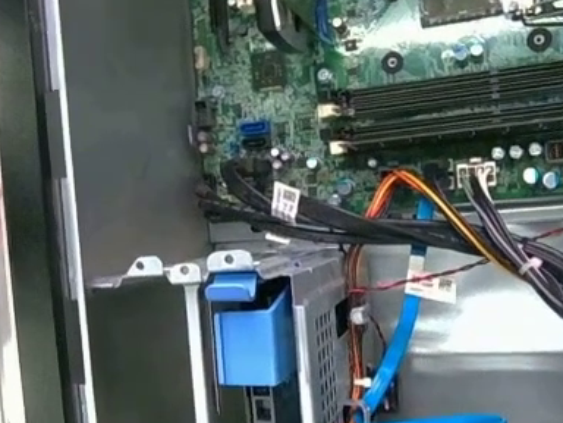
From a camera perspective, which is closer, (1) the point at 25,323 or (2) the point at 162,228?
(1) the point at 25,323

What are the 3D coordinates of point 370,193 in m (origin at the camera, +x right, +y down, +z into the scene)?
(0.050, -0.010, 0.326)

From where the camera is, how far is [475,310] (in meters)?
0.327

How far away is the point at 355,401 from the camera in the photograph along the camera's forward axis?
0.263m

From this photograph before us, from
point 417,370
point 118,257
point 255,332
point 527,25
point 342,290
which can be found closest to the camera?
point 255,332

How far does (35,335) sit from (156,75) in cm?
15.7

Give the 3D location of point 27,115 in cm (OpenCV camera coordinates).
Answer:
(-9.1, -3.4, 21.0)

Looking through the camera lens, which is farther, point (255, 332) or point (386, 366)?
point (386, 366)

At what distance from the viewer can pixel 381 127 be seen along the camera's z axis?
31.7 cm

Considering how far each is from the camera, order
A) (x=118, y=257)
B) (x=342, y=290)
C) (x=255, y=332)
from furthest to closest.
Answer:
(x=342, y=290) → (x=118, y=257) → (x=255, y=332)

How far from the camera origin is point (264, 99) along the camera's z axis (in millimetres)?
347

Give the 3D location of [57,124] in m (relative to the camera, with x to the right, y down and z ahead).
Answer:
(-0.081, -0.032, 0.213)

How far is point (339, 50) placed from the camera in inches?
13.10

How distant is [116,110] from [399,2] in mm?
166

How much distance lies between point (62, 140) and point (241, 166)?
0.390ft

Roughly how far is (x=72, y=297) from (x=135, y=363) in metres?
0.074

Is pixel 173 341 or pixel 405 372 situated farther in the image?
pixel 405 372

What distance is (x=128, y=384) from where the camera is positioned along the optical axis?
10.38 inches

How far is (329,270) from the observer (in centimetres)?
25.5

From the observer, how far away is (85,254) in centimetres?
21.6

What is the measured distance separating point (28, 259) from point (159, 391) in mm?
112

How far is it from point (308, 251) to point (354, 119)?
0.293ft

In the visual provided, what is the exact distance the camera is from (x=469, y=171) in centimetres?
28.9
